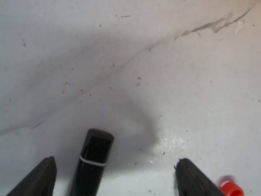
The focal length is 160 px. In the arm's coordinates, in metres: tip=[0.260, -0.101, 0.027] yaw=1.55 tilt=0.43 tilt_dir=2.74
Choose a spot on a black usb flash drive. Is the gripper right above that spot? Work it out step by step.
Black usb flash drive: at (89, 173)
Going straight down, the gripper lands at: (116, 155)
Offset right in the picture ≈ -0.019 m
Offset up in the picture ≈ -0.005 m
Picture right, in the arm's axes = (cos(yaw), sin(yaw)) = (cos(1.55), sin(1.55)) = (0.021, 1.000)
Picture up, in the arm's axes = (-sin(yaw), cos(yaw)) = (-1.000, 0.021)
Move = offset right × picture right + offset up × picture up = -0.019 × (0.021, 1.000) + (-0.005) × (-1.000, 0.021) = (0.005, -0.019) m
Goal = tip + move = (0.260, -0.101) + (0.005, -0.019) = (0.265, -0.120) m
Length of the move = √(0.005² + (-0.019)²) = 0.01965 m
Lined up (within 0.02 m)? 0.01965 < 0.02, so yes
